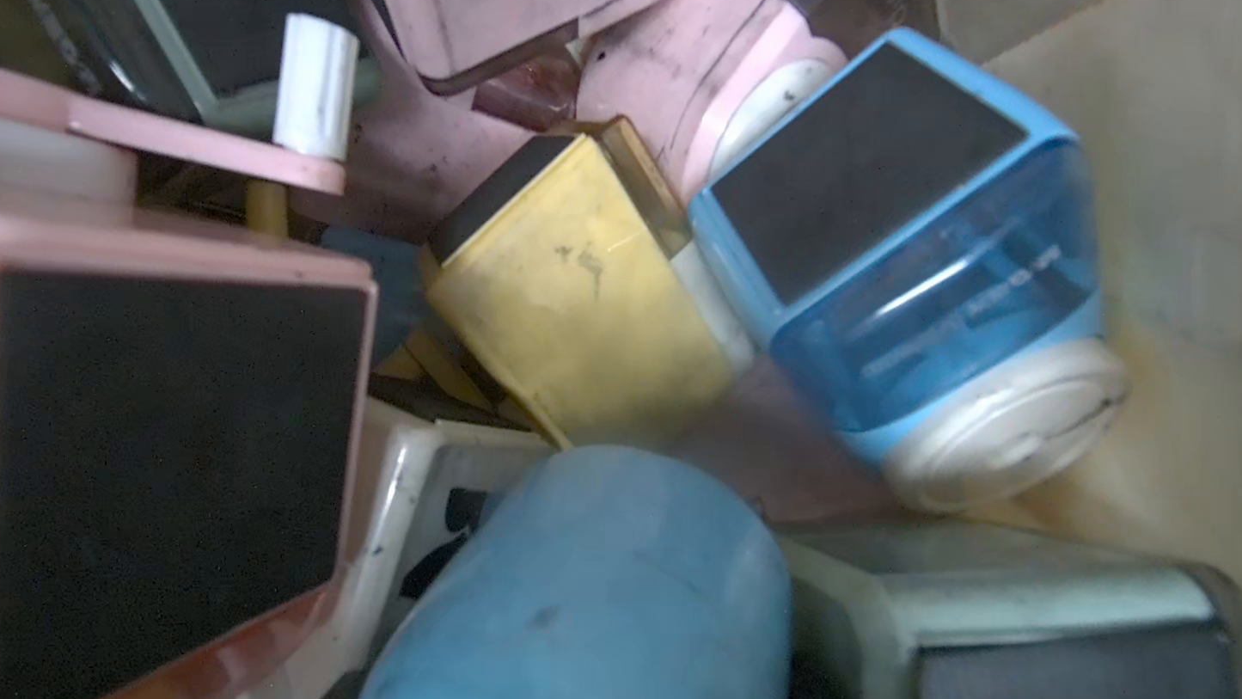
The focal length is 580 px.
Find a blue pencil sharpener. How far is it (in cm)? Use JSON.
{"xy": [896, 230], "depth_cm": 9.7}
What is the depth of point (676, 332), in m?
0.149
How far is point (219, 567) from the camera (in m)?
0.072
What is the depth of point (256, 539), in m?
0.076
